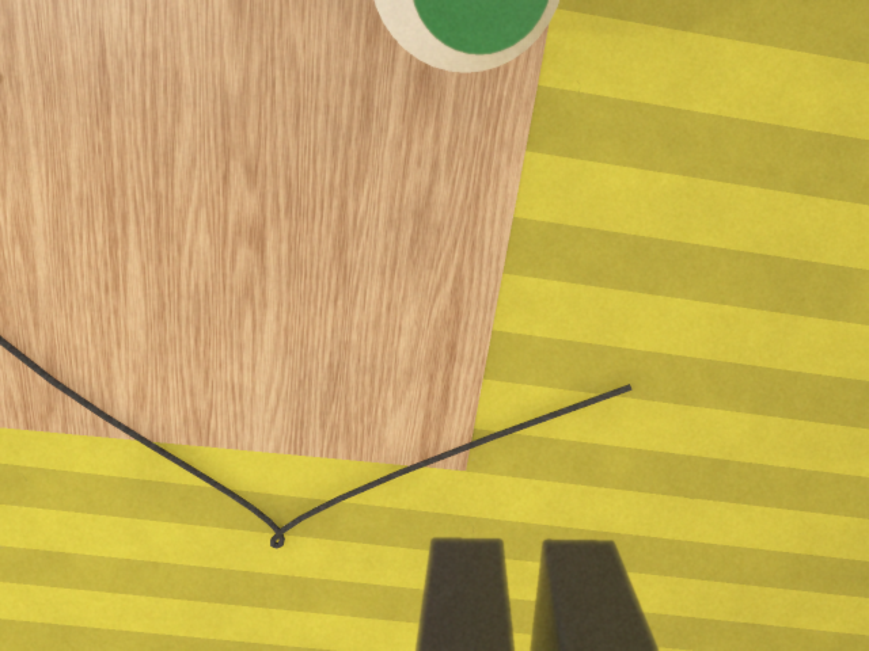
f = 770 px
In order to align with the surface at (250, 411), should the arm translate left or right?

Confirmed: left.

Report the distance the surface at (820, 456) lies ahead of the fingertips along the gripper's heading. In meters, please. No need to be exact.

0.28m ahead.

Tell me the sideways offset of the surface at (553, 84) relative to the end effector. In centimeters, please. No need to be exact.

From here, 4cm right.

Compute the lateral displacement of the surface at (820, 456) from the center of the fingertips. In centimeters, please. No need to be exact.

Close to 20cm right.

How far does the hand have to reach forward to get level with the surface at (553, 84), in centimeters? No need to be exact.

28cm forward.

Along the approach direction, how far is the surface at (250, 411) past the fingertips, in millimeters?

I'd say 271mm.

